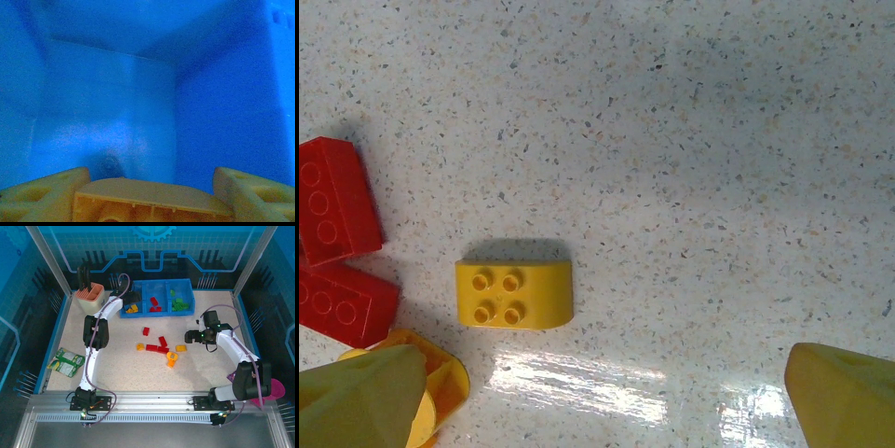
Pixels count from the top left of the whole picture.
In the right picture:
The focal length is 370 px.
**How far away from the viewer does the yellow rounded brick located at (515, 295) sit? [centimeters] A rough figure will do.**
18 centimeters.

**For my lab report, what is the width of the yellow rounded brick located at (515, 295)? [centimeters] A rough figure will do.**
3 centimeters.

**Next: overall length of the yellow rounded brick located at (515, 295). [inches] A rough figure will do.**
2 inches.

